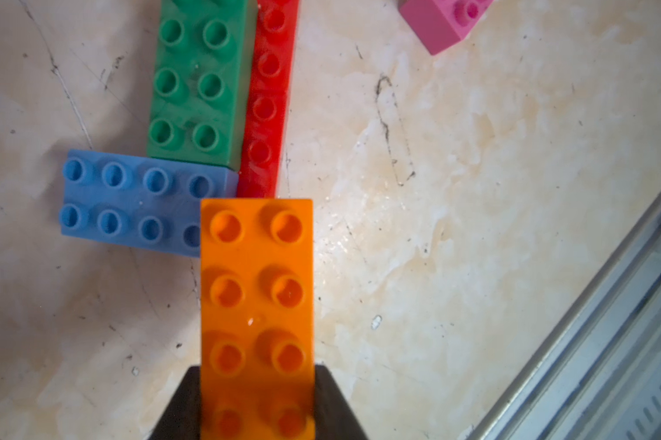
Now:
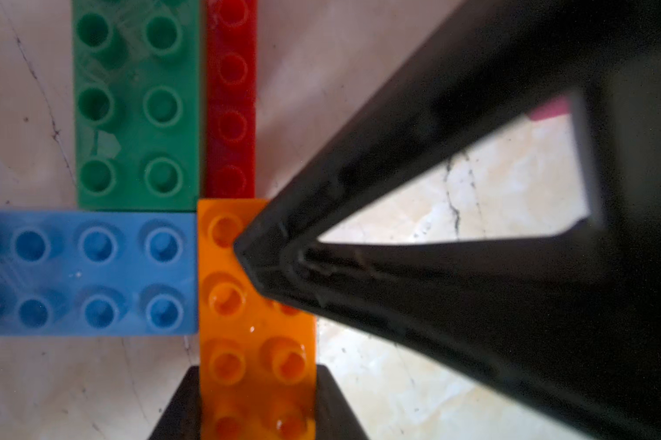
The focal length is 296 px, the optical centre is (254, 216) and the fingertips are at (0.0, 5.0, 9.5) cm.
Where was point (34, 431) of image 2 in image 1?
[55, 338]
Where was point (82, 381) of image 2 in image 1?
[96, 288]
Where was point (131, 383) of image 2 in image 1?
[141, 285]
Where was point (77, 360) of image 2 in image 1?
[90, 269]
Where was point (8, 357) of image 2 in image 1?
[24, 273]
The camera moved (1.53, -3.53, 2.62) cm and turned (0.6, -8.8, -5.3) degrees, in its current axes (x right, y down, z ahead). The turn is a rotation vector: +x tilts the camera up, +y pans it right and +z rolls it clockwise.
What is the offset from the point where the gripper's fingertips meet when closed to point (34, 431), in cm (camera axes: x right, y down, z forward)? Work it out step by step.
In image 1: (55, 338)
Lens distortion: small
Without the rotation = (55, 338) rotated by (-0.6, 8.8, 5.3) degrees = (105, 316)
Disparity in y = 316 - 431 = -115 px
Pixels from centre = 316 - 216 = 100 px
Depth = (focal length × move down - pixels from centre × move ahead) / disparity = (296 × (-3.53) - 100 × 2.62) / (-115) = (-1044.88 - 262) / (-115) = -1306.88 / (-115) = 11.4 cm
Right of the camera ≈ -8.6 cm
Down from the camera ≈ 7.8 cm
Offset = (right, down, depth) - fingertips = (-8.6, 7.8, 11.4) - (0.0, 5.0, 9.5) = (-8.6, 2.8, 1.9) cm
Between the fingers? no
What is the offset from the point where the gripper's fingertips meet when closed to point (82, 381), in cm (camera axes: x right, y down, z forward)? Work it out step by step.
In image 1: (96, 288)
Lens distortion: small
Without the rotation = (96, 288) rotated by (-0.6, 8.8, 5.3) degrees = (145, 274)
Disparity in y = 274 - 381 = -107 px
Pixels from centre = 274 - 216 = 58 px
Depth = (focal length × move down - pixels from centre × move ahead) / disparity = (296 × (-3.53) - 58 × 2.62) / (-107) = (-1044.88 - 151.96) / (-107) = -1196.84 / (-107) = 11.2 cm
Right of the camera ≈ -6.6 cm
Down from the camera ≈ 5.9 cm
Offset = (right, down, depth) - fingertips = (-6.6, 5.9, 11.2) - (0.0, 5.0, 9.5) = (-6.6, 0.9, 1.7) cm
Between the fingers? no
